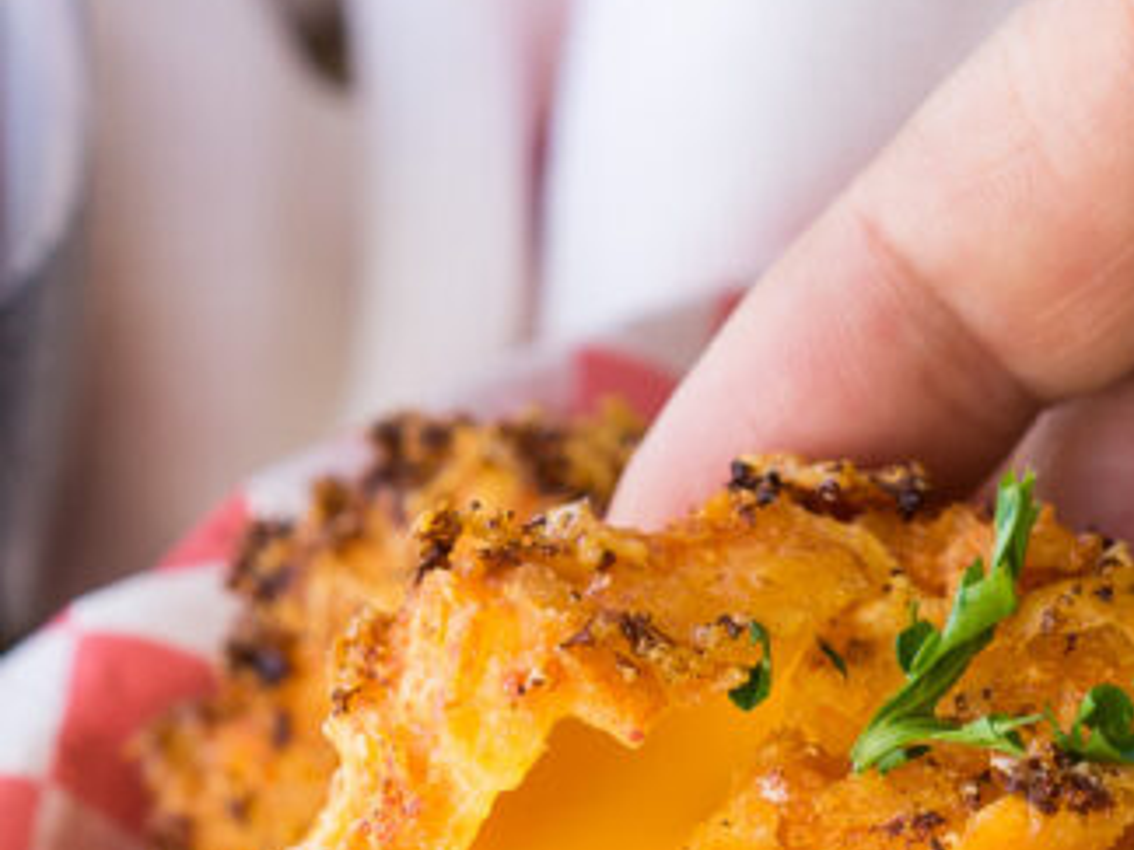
What's the range from the camera to the chopped green herb garnish at (x=953, y=641) (centimetres)? Digits only.
Answer:
15.7
What's your best estimate of how long the chopped green herb garnish at (x=953, y=641) is (centimetres)? Digits only.
Answer:
1.6
